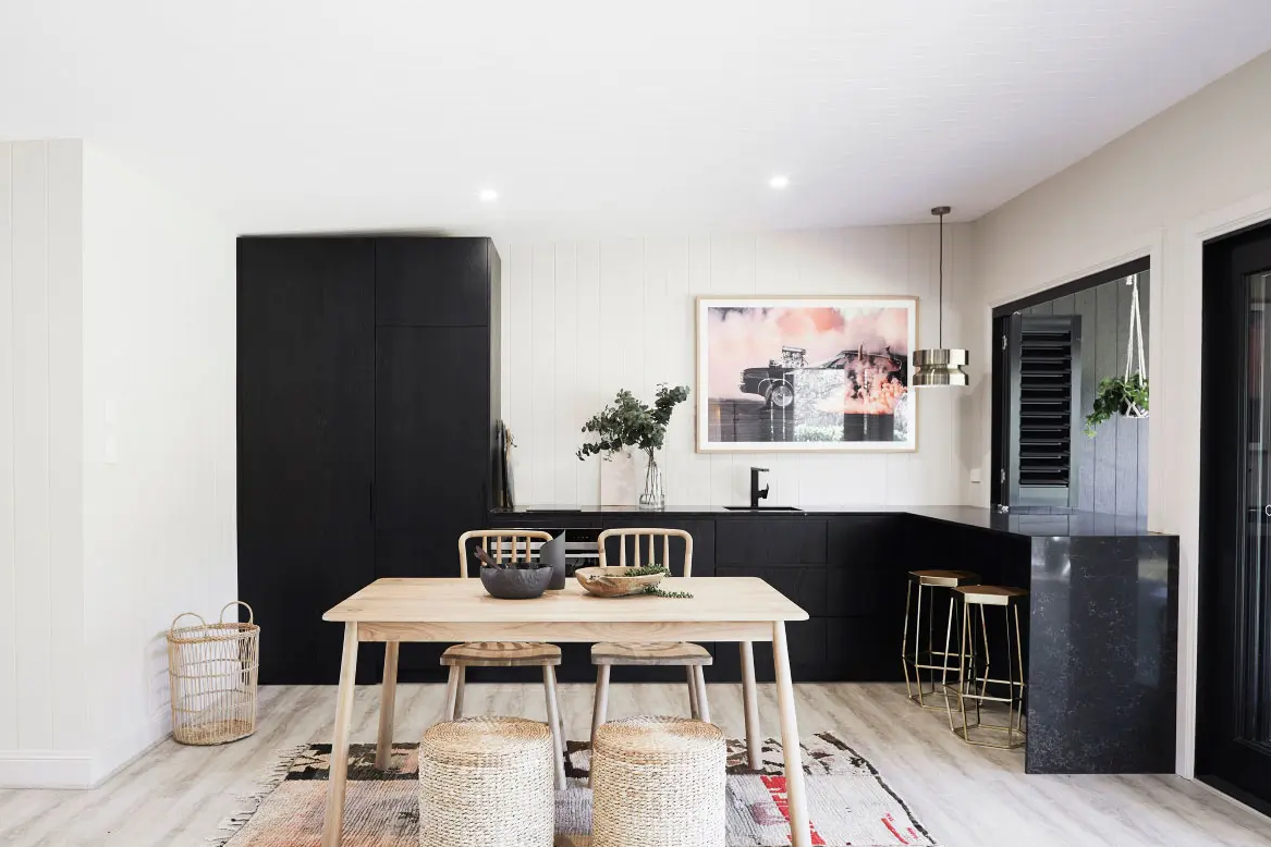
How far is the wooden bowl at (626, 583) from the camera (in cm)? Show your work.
Edges: (575, 577), (666, 577)
Real span: about 29.0 cm
Span in pixels = 666 - 575 = 91 px
Focal length: about 940 px
Distance from the camera = focal length * real span / span in pixels = 940 * 29.0 / 91 = 299.6 cm
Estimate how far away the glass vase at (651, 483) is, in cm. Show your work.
Edges: (652, 449), (651, 509)
Real span: about 33.4 cm
Span in pixels = sqrt((652 - 651)^2 + (509 - 449)^2) = 60 px
Distance from the camera = focal length * real span / span in pixels = 940 * 33.4 / 60 = 523.3 cm
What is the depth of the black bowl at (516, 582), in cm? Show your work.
Edges: (480, 581), (551, 579)
Real span: about 22.3 cm
Span in pixels = sqrt((551 - 480)^2 + (581 - 579)^2) = 71 px
Distance from the camera = focal length * real span / span in pixels = 940 * 22.3 / 71 = 295.2 cm
